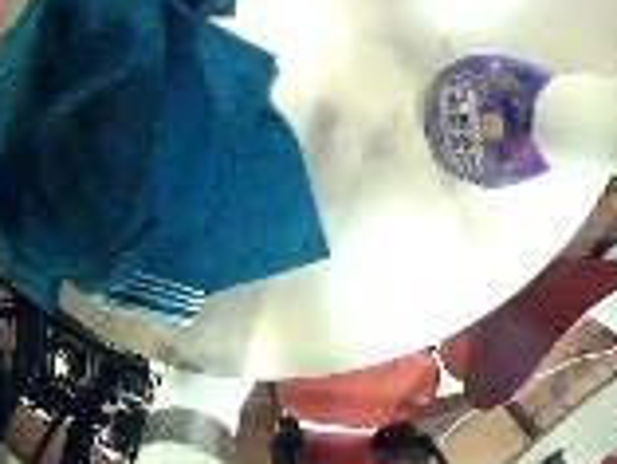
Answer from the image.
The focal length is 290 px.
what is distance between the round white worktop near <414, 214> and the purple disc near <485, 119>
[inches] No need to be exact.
5 inches.
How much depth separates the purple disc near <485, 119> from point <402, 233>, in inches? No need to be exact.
5 inches.
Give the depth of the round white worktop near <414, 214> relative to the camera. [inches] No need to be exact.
11 inches.
